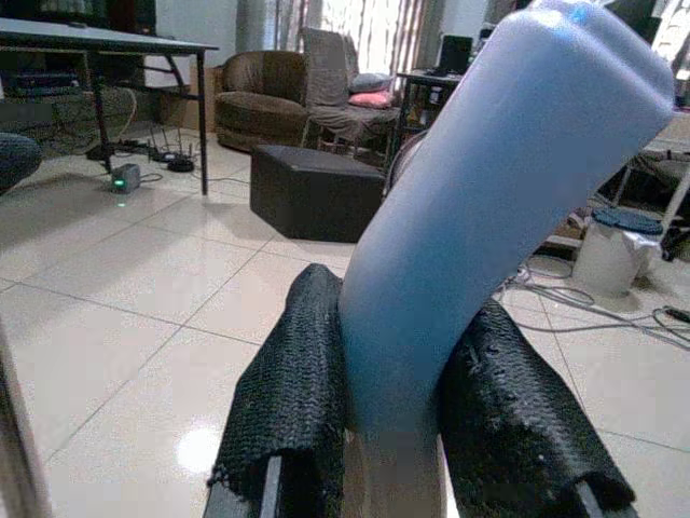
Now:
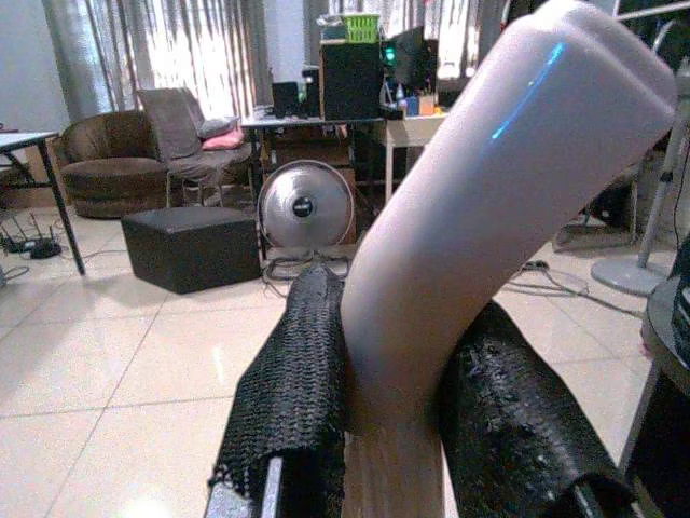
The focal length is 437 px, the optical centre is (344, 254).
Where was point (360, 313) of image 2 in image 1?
moved
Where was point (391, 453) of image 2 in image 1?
moved
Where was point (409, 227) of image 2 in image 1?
moved
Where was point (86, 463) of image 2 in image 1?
[147, 375]
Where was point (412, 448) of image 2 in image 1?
on the gripper
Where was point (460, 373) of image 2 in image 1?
on the gripper
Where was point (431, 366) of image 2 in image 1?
on the gripper
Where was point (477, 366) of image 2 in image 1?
on the gripper
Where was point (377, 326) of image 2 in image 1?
moved
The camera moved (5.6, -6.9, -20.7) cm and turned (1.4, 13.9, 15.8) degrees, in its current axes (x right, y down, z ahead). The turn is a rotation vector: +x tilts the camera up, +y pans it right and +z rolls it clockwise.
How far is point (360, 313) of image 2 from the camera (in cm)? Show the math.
Match in image 1: it moved, so can't triangulate
Depth: about 7.1 cm
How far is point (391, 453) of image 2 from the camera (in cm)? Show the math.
Match in image 1: it moved, so can't triangulate
Depth: about 8.0 cm
